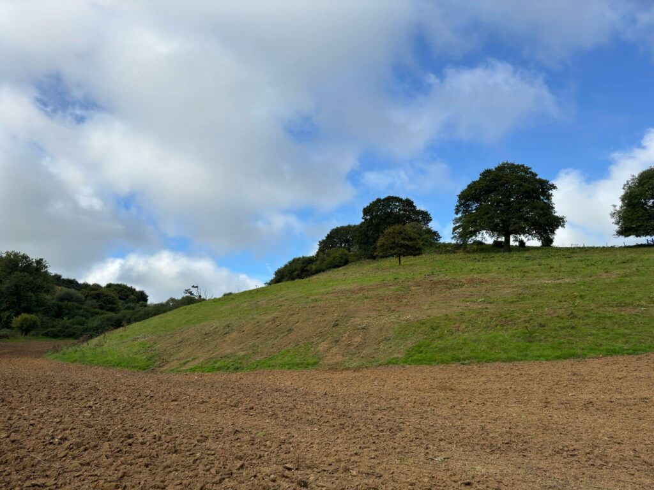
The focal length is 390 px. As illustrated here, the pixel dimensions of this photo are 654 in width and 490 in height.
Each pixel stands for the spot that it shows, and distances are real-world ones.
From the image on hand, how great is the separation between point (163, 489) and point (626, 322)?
19.8 m

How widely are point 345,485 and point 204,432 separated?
2.98 m

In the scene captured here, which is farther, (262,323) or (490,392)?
(262,323)

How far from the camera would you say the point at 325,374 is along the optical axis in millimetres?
15992

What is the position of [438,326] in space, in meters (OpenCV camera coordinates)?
(5.51, 4.03, 19.22)

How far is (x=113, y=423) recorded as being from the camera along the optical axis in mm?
6824

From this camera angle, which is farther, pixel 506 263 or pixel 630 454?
pixel 506 263

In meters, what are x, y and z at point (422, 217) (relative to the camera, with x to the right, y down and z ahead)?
(18.12, -5.15, 73.75)

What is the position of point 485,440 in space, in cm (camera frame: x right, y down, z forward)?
(304, 375, 745)

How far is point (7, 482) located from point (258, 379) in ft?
38.3

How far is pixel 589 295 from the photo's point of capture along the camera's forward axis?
2181cm

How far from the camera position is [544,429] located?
8.05 metres

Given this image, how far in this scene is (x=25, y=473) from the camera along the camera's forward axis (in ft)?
15.8

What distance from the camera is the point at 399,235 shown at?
48.7 m

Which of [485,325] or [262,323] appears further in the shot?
[262,323]

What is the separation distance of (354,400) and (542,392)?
17.9 ft

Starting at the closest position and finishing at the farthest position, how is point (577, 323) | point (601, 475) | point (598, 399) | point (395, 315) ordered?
point (601, 475) < point (598, 399) < point (577, 323) < point (395, 315)

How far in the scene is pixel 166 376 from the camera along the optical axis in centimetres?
1808

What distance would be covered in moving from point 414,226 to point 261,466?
61.2m

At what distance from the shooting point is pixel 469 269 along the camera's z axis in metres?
37.0

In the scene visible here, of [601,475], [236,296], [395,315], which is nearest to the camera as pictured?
[601,475]

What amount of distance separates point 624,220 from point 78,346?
62929 millimetres

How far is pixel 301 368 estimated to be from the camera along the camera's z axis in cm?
1758
